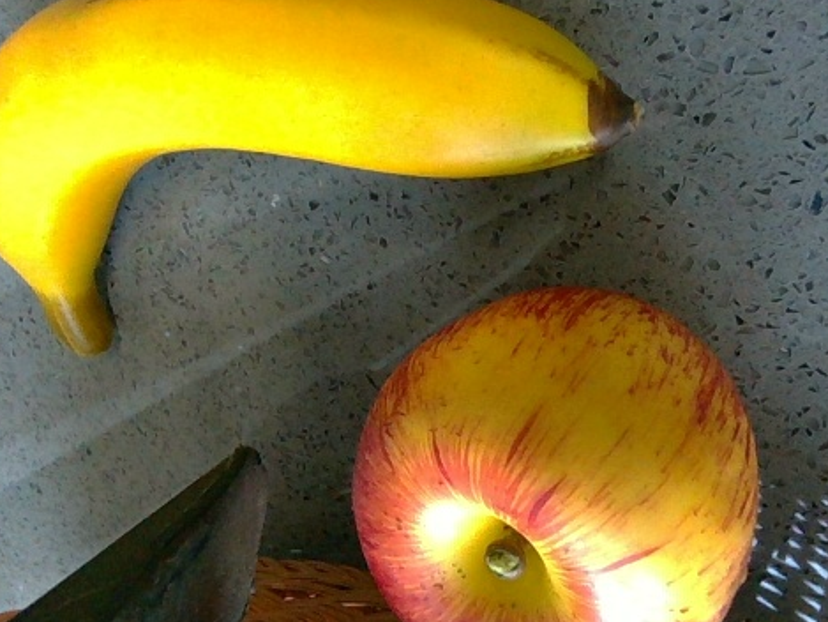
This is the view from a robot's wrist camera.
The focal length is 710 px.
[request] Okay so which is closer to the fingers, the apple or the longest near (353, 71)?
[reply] The apple.
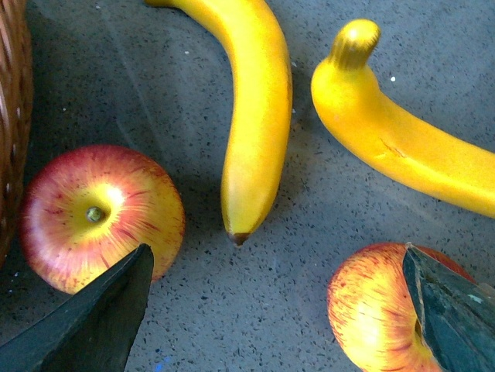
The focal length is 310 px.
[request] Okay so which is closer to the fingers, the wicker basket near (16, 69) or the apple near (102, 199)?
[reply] The apple.
